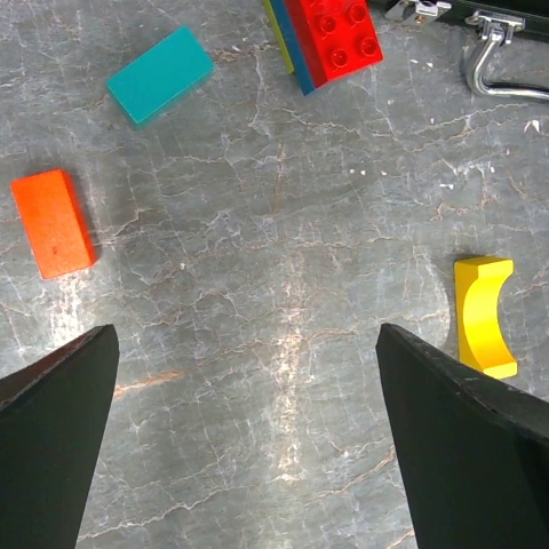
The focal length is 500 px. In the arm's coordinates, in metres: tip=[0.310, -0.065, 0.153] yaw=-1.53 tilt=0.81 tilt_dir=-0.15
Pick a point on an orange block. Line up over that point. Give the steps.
Orange block: pixel (45, 197)
Going straight down, the gripper lands at: (201, 286)
Offset right in the picture ≈ -0.078 m
Offset up in the picture ≈ 0.048 m
Picture right, in the arm's axes = (cos(yaw), sin(yaw)) = (cos(-1.53), sin(-1.53)) = (0.041, -0.999)
Picture up, in the arm's axes = (-sin(yaw), cos(yaw)) = (0.999, 0.041)
Move = offset right * picture right + offset up * picture up = -0.078 * (0.041, -0.999) + 0.048 * (0.999, 0.041) = (0.045, 0.080) m
New position = tip + move = (0.310, -0.065) + (0.045, 0.080) = (0.355, 0.015) m
Length of the move = sqrt(0.045^2 + 0.080^2) = 0.092 m
Lined up already (within 0.02 m)? 0.092 >= 0.02, so no
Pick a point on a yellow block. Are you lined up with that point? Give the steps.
Yellow block: pixel (483, 273)
Going straight down, the gripper lands at: (201, 286)
Offset right in the picture ≈ 0.169 m
Offset up in the picture ≈ 0.006 m
Picture right, in the arm's axes = (cos(yaw), sin(yaw)) = (cos(-1.53), sin(-1.53)) = (0.041, -0.999)
Picture up, in the arm's axes = (-sin(yaw), cos(yaw)) = (0.999, 0.041)
Move = offset right * picture right + offset up * picture up = 0.169 * (0.041, -0.999) + 0.006 * (0.999, 0.041) = (0.013, -0.169) m
New position = tip + move = (0.310, -0.065) + (0.013, -0.169) = (0.323, -0.234) m
Length of the move = sqrt(0.013^2 + (-0.169)^2) = 0.169 m
Lined up (within 0.02 m)? 0.169 >= 0.02, so no
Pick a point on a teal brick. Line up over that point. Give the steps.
Teal brick: pixel (162, 74)
Going straight down, the gripper lands at: (201, 286)
Offset right in the picture ≈ -0.022 m
Offset up in the picture ≈ 0.109 m
Picture right, in the arm's axes = (cos(yaw), sin(yaw)) = (cos(-1.53), sin(-1.53)) = (0.041, -0.999)
Picture up, in the arm's axes = (-sin(yaw), cos(yaw)) = (0.999, 0.041)
Move = offset right * picture right + offset up * picture up = -0.022 * (0.041, -0.999) + 0.109 * (0.999, 0.041) = (0.108, 0.026) m
New position = tip + move = (0.310, -0.065) + (0.108, 0.026) = (0.418, -0.039) m
Length of the move = sqrt(0.108^2 + 0.026^2) = 0.111 m
Lined up already (within 0.02 m)? 0.111 >= 0.02, so no
